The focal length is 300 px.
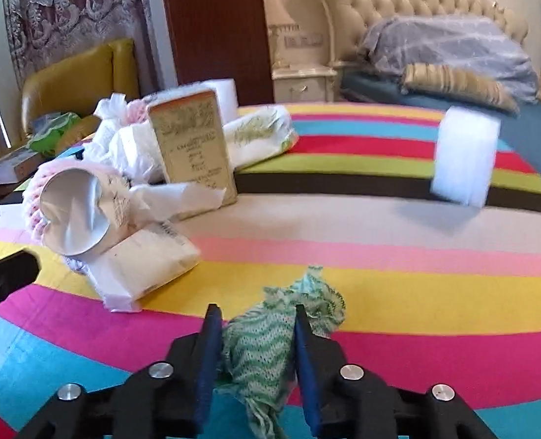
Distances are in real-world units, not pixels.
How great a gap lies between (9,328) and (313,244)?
20.3 centimetres

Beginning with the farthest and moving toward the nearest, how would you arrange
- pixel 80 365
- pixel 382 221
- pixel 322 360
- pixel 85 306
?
pixel 382 221 > pixel 85 306 > pixel 80 365 > pixel 322 360

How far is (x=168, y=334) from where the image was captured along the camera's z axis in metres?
0.129

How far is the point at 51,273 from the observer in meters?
0.173

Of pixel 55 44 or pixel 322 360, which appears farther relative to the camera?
pixel 55 44

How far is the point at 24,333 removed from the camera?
12.6 cm

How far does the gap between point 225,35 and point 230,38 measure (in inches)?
0.66

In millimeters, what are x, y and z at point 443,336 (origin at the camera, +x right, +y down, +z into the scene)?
(78, 51, 112)

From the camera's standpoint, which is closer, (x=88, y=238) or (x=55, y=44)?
(x=88, y=238)

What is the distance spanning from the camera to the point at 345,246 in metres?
0.173

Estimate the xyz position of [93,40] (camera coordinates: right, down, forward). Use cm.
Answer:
(-115.2, -123.3, 151.0)

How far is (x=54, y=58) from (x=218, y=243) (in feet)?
7.574

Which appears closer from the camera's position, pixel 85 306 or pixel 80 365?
pixel 80 365

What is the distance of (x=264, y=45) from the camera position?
77.3 cm

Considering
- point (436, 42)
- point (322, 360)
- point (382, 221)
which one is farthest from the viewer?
point (436, 42)

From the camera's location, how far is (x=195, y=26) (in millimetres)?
714

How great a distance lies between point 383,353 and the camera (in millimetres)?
111

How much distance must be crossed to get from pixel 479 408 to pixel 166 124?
233mm

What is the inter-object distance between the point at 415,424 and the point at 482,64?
6.735 feet

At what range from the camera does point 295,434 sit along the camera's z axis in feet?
0.288

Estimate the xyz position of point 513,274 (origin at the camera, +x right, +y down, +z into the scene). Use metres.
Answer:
(0.145, 0.029, 0.134)

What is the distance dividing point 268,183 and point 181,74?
0.713 metres

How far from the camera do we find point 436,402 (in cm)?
5.8
